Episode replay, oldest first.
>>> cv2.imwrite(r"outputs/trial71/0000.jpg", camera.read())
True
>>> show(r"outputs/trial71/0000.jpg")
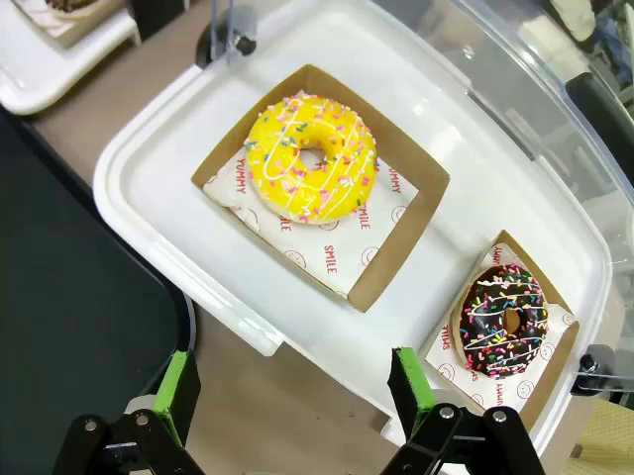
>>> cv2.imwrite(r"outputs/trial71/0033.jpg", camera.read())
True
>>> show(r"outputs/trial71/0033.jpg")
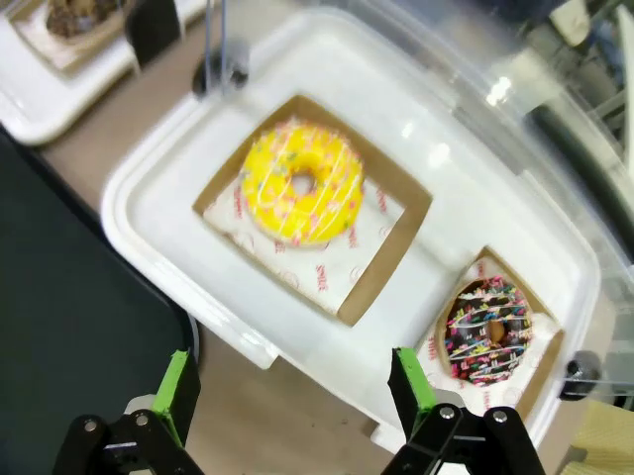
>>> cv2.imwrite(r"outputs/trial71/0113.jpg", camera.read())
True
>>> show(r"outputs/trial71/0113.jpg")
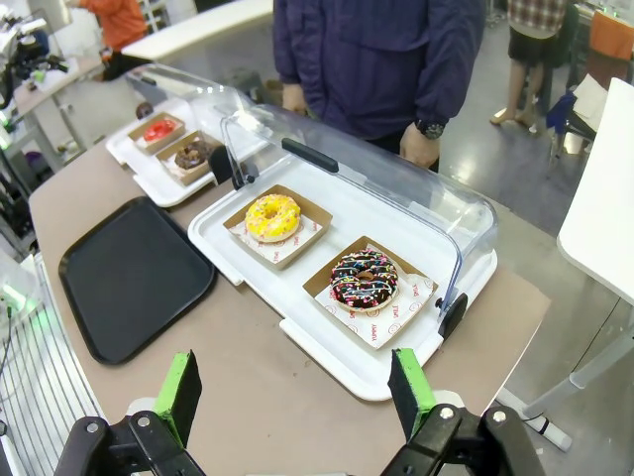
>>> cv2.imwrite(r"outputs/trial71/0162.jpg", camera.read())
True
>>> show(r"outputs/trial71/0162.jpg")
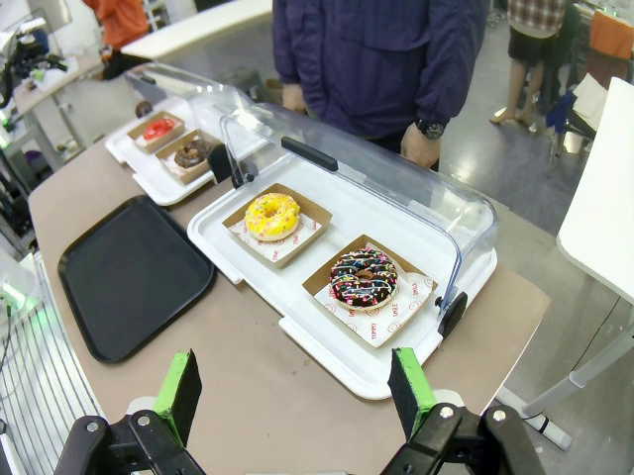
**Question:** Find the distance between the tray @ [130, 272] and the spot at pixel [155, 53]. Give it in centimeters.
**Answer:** Roughly 114.8cm in a straight line.

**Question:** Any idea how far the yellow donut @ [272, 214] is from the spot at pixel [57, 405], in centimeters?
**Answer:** About 62.0cm, straight-line.

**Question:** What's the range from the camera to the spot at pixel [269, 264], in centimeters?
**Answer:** The camera is 55.8cm from the spot at pixel [269, 264].

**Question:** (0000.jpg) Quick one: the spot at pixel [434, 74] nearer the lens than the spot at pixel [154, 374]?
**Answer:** no

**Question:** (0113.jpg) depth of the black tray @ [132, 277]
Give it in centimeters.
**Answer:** It's roughly 58.8cm from the lens.

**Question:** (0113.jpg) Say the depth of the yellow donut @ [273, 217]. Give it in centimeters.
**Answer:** Looks like 59.1cm.

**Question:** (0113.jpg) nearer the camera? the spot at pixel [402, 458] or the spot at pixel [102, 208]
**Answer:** The spot at pixel [402, 458], by the look of it.

